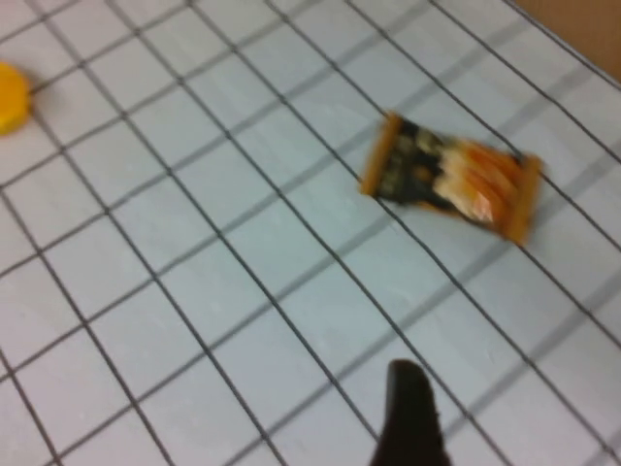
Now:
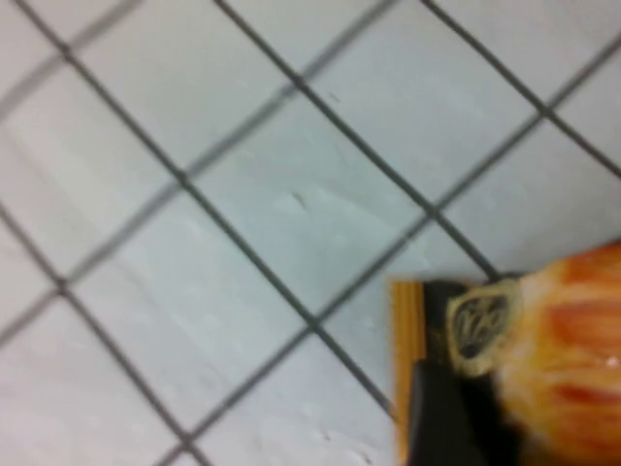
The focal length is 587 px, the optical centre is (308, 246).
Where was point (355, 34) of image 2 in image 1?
[364, 47]
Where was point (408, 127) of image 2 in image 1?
[384, 85]
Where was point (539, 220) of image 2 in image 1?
[437, 124]
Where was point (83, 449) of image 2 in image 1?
[234, 197]
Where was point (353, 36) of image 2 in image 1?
[363, 48]
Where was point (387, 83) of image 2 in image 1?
[377, 67]
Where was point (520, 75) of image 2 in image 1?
[434, 68]
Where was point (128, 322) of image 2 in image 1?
[256, 151]
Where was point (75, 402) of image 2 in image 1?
[232, 179]
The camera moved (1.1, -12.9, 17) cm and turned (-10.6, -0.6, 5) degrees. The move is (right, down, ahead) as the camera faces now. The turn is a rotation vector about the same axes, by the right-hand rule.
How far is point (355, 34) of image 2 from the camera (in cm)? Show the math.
Match in image 1: (364, 47)
Lens distortion: small
With the camera's turn undone = (364, 47) rotated by (10.6, 0.6, -5) degrees = (351, -89)
Shift in y = -89 − 34 = -123 px
Pixels from centre = -89 − 246 = -335 px
Depth = (focal length × move down − pixels from centre × move ahead) / shift = (587 × (-12.9) − (-335) × 17) / (-123) = (-7572.3 − (-5695)) / (-123) = -1877.3 / (-123) = 15.3 cm
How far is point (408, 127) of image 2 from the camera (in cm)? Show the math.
Match in image 1: (384, 85)
Lens distortion: small
With the camera's turn undone = (384, 85) rotated by (10.6, 0.6, -5) degrees = (376, -47)
Shift in y = -47 − 127 = -174 px
Pixels from centre = -47 − 246 = -293 px
Depth = (focal length × move down − pixels from centre × move ahead) / shift = (587 × (-12.9) − (-293) × 17) / (-174) = (-7572.3 − (-4981)) / (-174) = -2591.3 / (-174) = 14.9 cm
